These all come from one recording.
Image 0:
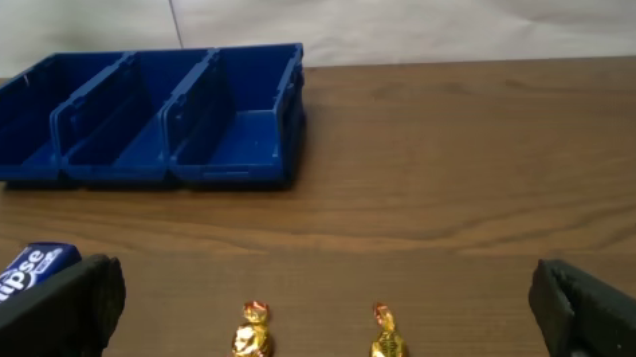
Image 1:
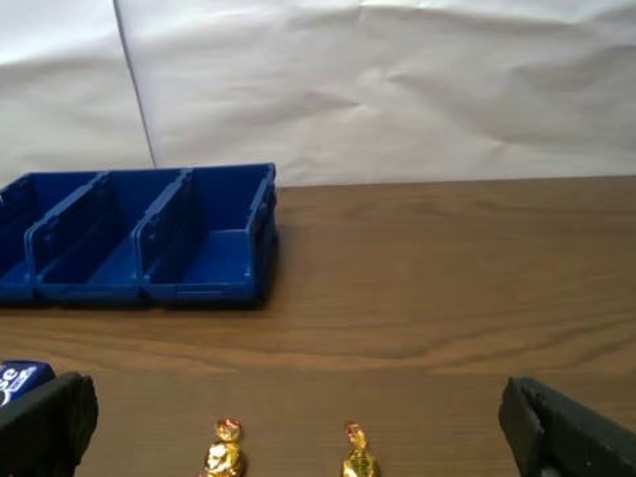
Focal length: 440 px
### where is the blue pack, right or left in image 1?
left

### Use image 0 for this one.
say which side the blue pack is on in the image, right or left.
left

